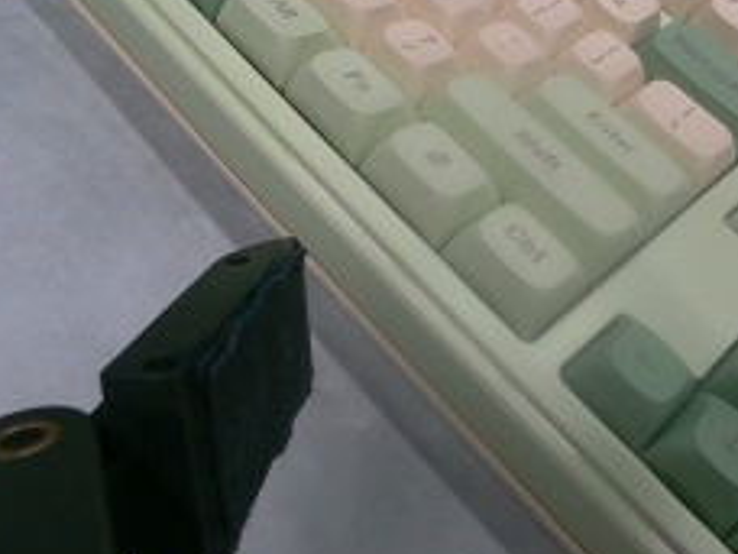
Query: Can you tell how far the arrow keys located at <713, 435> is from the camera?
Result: ~107 mm
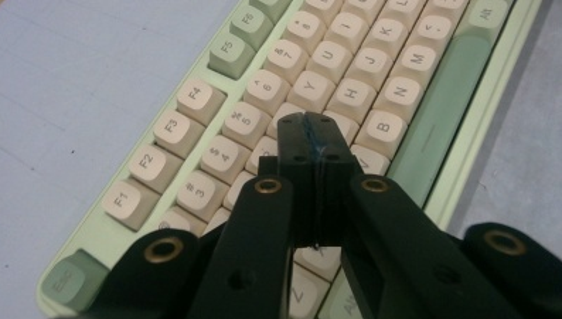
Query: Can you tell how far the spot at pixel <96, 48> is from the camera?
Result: ~227 mm
